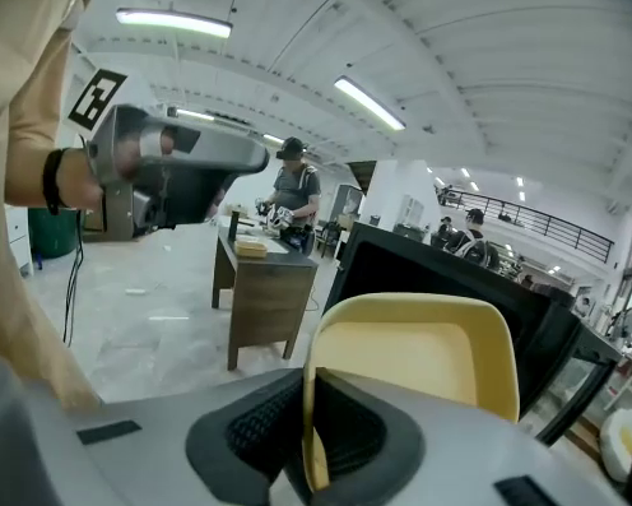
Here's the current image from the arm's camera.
The point at 274,108 sits 11.7 ft from the camera.
The camera's distance to the fridge near 470,281 comes out to 0.8 ft.
The segment joining the fridge near 470,281 and the point at 186,159 has a length of 1.2 ft.
Out of the point at 273,166 and the point at 186,159, closest to the camera is the point at 186,159.
In camera coordinates, the point at 456,267 has a depth of 0.9 ft.
The picture puts the point at 459,154 at a depth of 9.2 ft.
In camera coordinates, the point at 306,213 has a depth of 5.7 ft.
